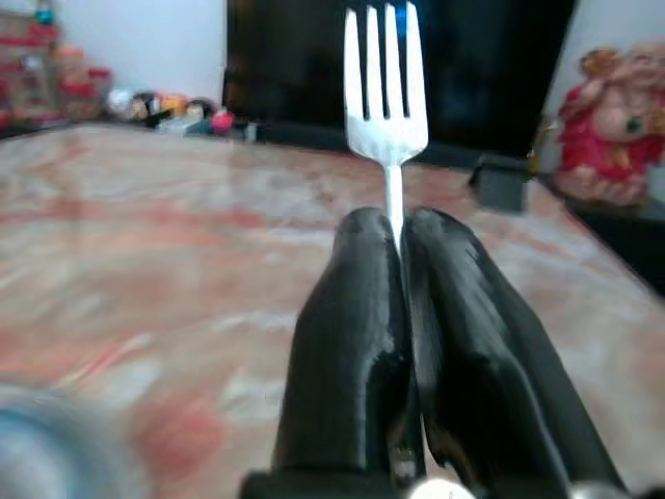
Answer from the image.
- How far are the surface at (x=215, y=457) and the surface at (x=12, y=366) from each other?
- 0.132 metres
- Report the depth value at the surface at (x=12, y=366).
- 0.234 metres
- From the camera, how far is the surface at (x=152, y=300)?
- 0.303 metres
